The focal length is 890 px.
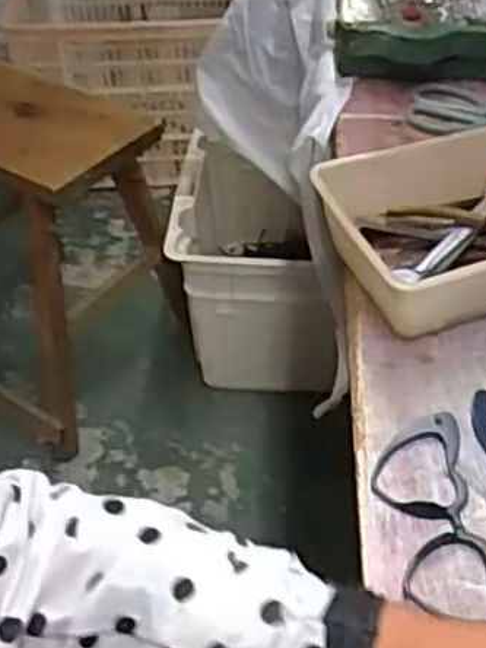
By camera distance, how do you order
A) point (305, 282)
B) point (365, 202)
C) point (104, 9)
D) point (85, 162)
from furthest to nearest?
1. point (104, 9)
2. point (305, 282)
3. point (85, 162)
4. point (365, 202)

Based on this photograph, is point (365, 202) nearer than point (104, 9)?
Yes

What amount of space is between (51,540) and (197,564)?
0.06 m

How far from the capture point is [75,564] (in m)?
0.36

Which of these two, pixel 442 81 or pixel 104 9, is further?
pixel 104 9

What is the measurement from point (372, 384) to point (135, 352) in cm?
109.8

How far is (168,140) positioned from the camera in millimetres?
1994

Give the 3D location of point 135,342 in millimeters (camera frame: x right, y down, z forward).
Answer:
(-196, 32, 1649)

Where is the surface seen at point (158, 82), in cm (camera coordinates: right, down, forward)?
(-18.3, -52.0, 189.4)

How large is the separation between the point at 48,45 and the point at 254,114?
2.131 ft

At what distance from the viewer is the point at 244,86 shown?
1.35 m

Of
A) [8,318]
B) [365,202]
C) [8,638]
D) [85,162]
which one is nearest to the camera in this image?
[8,638]

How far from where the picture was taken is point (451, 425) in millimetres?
559

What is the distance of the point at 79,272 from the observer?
5.809 ft

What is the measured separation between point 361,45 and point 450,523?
50.4cm

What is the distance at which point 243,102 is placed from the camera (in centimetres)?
137.8

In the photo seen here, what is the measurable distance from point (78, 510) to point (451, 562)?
0.23m

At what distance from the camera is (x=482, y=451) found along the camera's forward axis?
55.6 centimetres

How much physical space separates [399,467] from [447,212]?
0.787 feet

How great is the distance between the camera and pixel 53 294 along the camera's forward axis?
1391 millimetres

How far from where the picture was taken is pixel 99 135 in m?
1.25

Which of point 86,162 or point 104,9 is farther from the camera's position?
point 104,9

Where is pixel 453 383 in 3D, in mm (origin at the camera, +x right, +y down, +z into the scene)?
(140, 39, 588)
